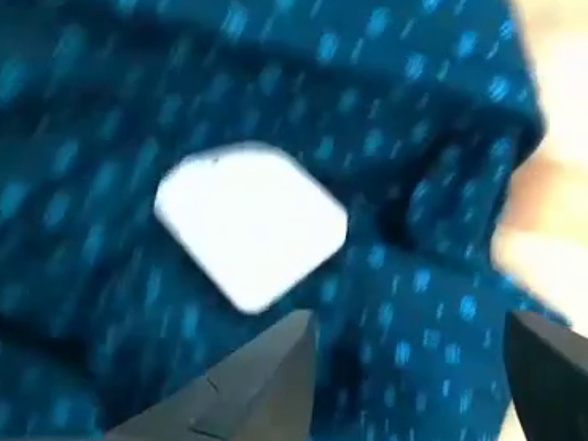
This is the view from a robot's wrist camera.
depth at the surface at (499, 171): 157 millimeters.
closer to viewer the surface at (415, 42) vs the surface at (301, 158): The surface at (415, 42).
depth reading for the surface at (439, 72): 156 millimeters.
lens-to-surface at (429, 405) distance: 150 millimeters.
the surface at (435, 433) range from camera: 150 millimeters.
the surface at (289, 241) camera depth: 180 millimeters.
